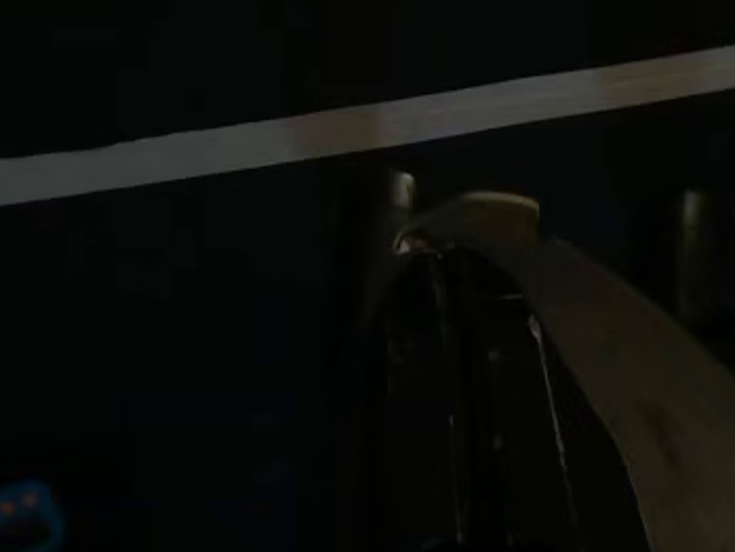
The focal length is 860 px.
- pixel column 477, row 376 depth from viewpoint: 8.4 centimeters
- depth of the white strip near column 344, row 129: 59.8 centimeters
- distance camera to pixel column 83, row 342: 61.6 centimeters
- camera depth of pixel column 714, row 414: 8.4 centimeters
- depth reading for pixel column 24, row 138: 57.5 centimeters
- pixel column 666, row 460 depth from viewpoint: 7.9 centimeters
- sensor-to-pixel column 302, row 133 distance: 59.6 centimeters
